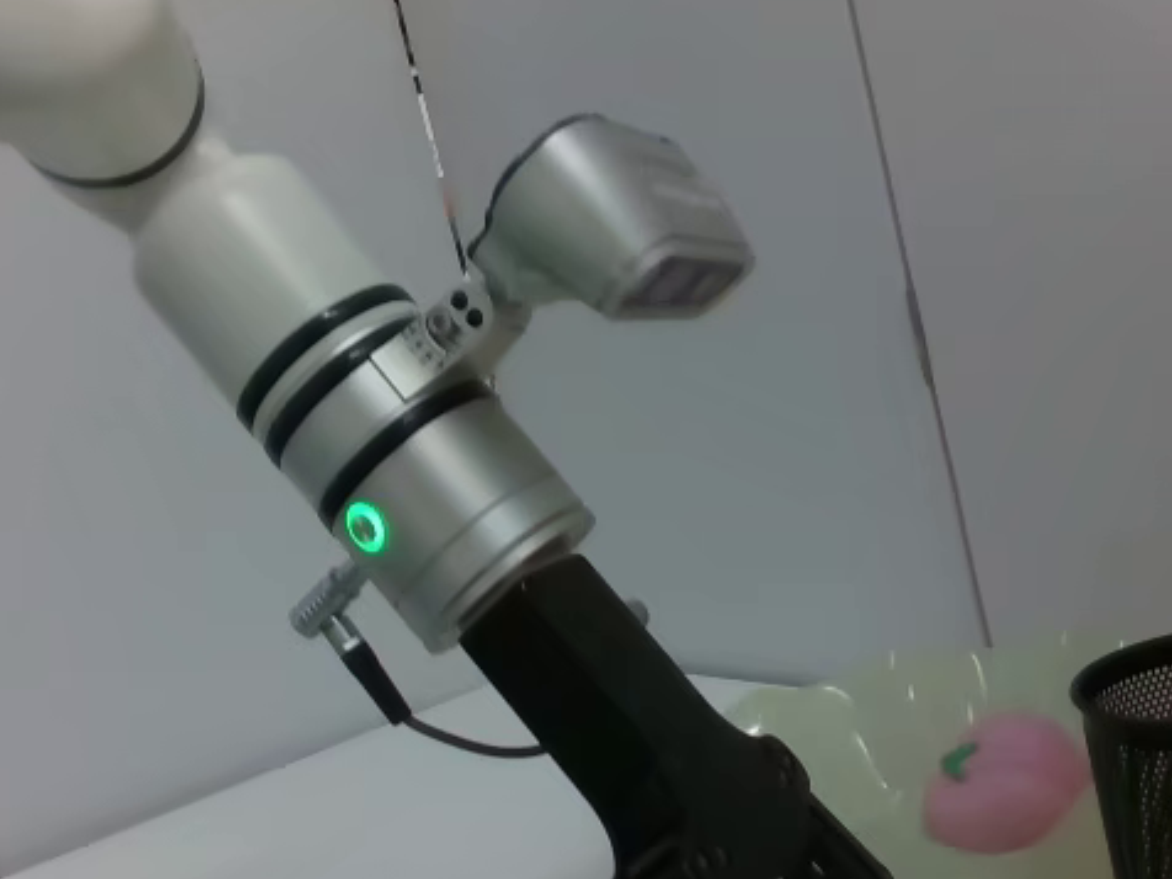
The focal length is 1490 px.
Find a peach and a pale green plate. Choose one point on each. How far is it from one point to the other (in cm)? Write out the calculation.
Peach: at (1005, 781), depth: about 53.5 cm
Pale green plate: at (880, 727), depth: about 64.5 cm
Gap across the image: about 1.9 cm
Depth gap = 64.5 - 53.5 = 11.0 cm
Total distance = sqrt(gap across the image^2 + depth gap^2) = sqrt(1.9^2 + 11.0^2) = 11.2 cm
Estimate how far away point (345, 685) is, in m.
1.01
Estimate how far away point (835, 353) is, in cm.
75.8
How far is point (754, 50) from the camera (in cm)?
74.2
